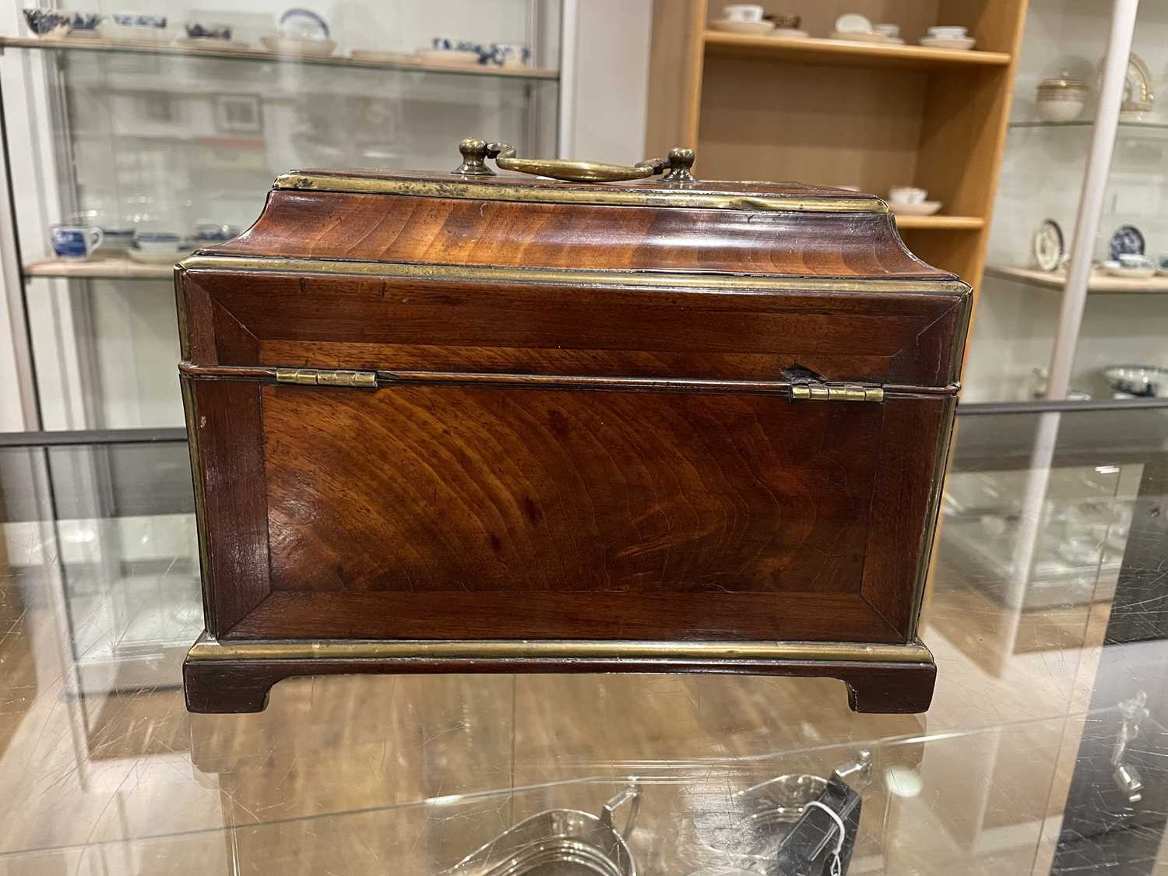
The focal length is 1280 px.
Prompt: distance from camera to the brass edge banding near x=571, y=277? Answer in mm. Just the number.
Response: 387

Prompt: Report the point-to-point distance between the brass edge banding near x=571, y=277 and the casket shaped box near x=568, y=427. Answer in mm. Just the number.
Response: 47

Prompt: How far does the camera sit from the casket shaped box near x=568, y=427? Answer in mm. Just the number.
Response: 401

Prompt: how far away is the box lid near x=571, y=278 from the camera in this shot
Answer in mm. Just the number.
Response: 387

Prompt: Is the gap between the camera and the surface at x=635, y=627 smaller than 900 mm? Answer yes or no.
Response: Yes

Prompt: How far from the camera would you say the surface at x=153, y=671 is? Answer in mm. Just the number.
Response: 442

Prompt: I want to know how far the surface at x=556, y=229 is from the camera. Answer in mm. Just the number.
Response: 404

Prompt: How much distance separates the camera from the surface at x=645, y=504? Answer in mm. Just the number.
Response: 410

